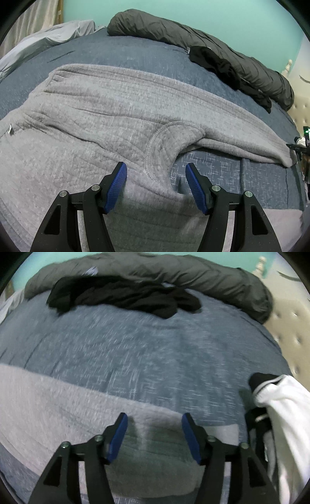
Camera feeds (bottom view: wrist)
(1) Find the depth of point column 221, row 297.
Solution: Around 407 mm.
(2) How far is point column 98, row 291 from where the picture was taken?
Solution: Around 262 mm.
(3) how far is it point column 194, row 337 to point column 150, row 367
Solution: Around 136 mm.
(4) What is the distance between the camera and point column 186, row 293?
Solution: Around 296 mm.
